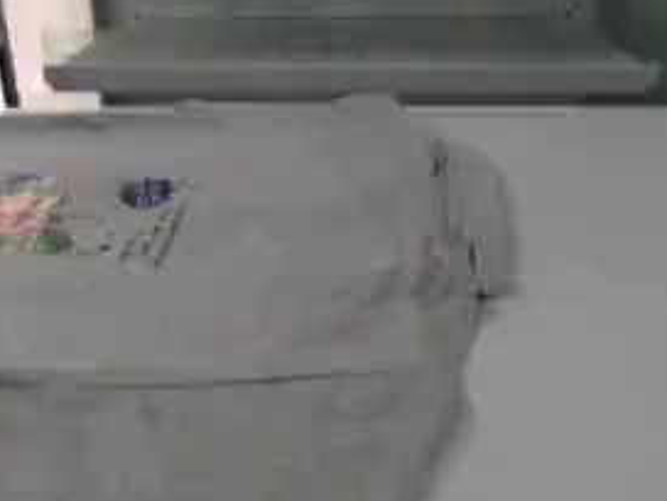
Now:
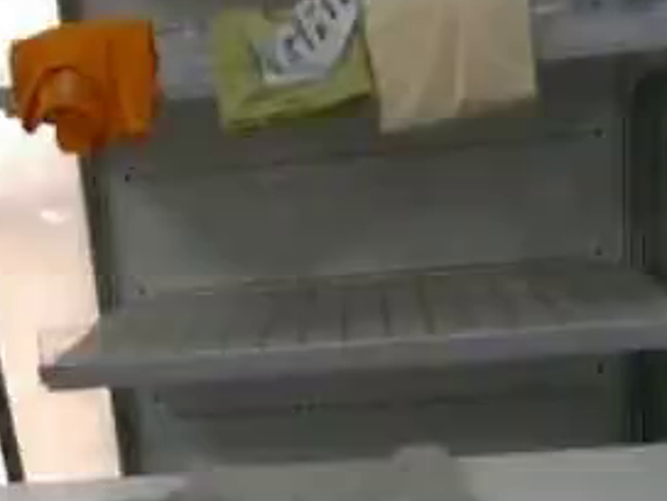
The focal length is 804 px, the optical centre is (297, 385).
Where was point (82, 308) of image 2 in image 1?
[74, 35]
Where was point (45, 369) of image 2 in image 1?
[49, 70]
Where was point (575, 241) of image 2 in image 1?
[549, 0]
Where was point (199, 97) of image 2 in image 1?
out of view
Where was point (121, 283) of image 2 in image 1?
[117, 7]
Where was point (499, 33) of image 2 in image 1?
out of view
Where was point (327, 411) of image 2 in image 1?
hidden
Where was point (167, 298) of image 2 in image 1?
[161, 24]
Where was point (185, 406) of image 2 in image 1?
hidden
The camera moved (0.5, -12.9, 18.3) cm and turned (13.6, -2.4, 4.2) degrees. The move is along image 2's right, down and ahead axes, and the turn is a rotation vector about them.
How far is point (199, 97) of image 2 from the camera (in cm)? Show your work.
Same point in image 1: out of view, so can't triangulate
Estimated depth ≈ 98.3 cm
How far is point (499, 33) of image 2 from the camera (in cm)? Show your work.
Same point in image 1: out of view, so can't triangulate
Estimated depth ≈ 92.8 cm
